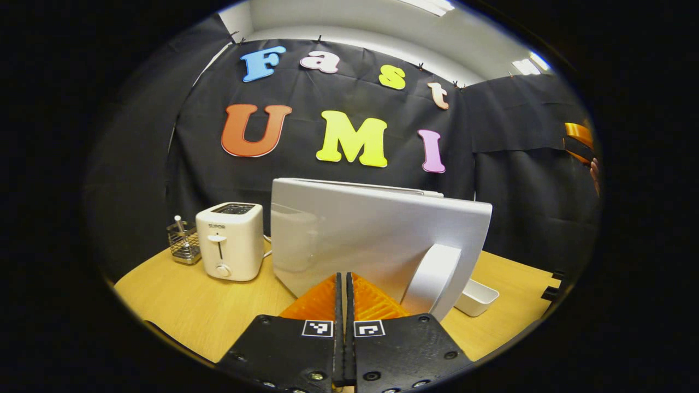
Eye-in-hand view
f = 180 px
**Question:** the depth at the white rectangular tray seen at (475, 297), in cm? Reply in plain English.
**Answer:** Measured from the camera, the white rectangular tray seen at (475, 297) is 21 cm away.

**Question:** What distance is the white toaster seen at (230, 240) from the camera at, in cm? Reply in plain English.
**Answer:** The white toaster seen at (230, 240) appears at a camera distance of 26 cm.

**Question:** Is the camera more than 30 cm away from the point at (300, 91)?
**Answer:** Yes.

**Question:** I'd like to know which is nearer the camera: the microwave door seen at (376, 240) or the point at (381, 325). Reply in plain English.
**Answer:** In the depth comparison of the microwave door seen at (376, 240) and the point at (381, 325), the closer one is the point at (381, 325).

**Question:** What is the depth value of the point at (420, 167), in cm? Reply in plain English.
**Answer:** The point at (420, 167) has a depth from the camera of 83 cm.

